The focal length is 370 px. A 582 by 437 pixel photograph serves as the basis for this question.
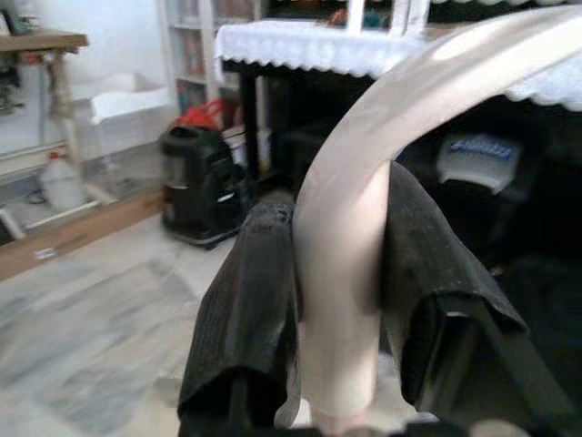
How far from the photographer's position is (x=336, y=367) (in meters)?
0.089

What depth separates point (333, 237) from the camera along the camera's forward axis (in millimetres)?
69

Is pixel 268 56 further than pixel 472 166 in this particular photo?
Yes

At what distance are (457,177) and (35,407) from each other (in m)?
1.121

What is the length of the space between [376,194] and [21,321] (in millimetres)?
1297

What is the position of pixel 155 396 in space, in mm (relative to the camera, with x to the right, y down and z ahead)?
(-320, 434, 867)

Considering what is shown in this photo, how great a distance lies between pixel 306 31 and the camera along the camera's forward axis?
107.6 centimetres

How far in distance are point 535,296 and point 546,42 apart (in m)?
0.971

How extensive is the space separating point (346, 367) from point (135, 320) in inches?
43.41

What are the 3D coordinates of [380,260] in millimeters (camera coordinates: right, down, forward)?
(18, 9, 74)

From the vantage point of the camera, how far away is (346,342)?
8.4 cm

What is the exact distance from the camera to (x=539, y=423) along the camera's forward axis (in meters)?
0.080

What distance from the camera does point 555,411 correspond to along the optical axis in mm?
78

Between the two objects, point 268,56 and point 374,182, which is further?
point 268,56

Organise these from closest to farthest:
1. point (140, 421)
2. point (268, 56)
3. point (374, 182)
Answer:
point (374, 182) < point (140, 421) < point (268, 56)

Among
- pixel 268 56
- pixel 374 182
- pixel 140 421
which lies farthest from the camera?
pixel 268 56

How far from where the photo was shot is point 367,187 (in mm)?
64

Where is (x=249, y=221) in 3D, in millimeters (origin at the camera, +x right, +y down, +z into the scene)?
(-9, 2, 84)

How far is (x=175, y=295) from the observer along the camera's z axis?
1147mm

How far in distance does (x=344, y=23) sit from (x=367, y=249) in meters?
1.211

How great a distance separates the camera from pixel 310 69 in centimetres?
113.4

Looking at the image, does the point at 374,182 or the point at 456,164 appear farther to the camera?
the point at 456,164

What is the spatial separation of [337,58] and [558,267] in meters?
0.806
